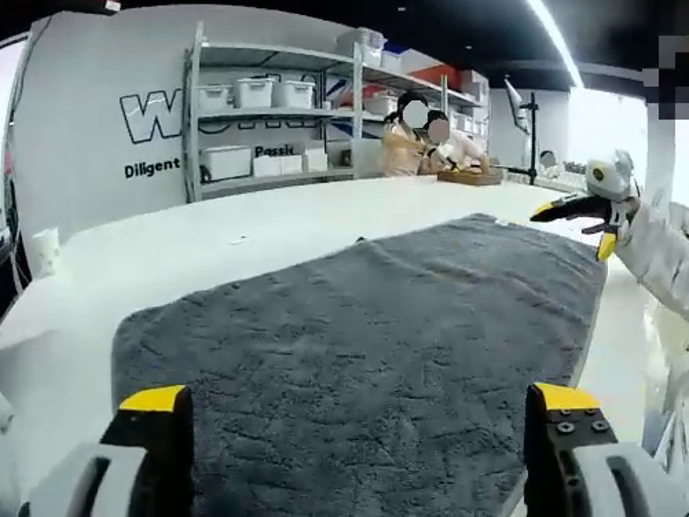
Input: What's the depth of the spot at pixel (396, 432) in this frame?
Output: 14.0 cm.
Input: The white table at pixel (255, 228) and the spot at pixel (479, 377): distance?
Output: 49.0 cm.
Input: What's the depth of the white table at pixel (255, 228) in this frame?
Output: 55.8 cm.
Input: Check: the spot at pixel (326, 497) nearer than 5.2 cm to camera?
Output: Nope.
Input: How distant is the spot at pixel (326, 497) from the spot at pixel (394, 143)?
Output: 181.6 cm.
Input: What's the length of the vector from the spot at pixel (396, 432) to the spot at pixel (465, 239)?
Output: 39.3 cm.
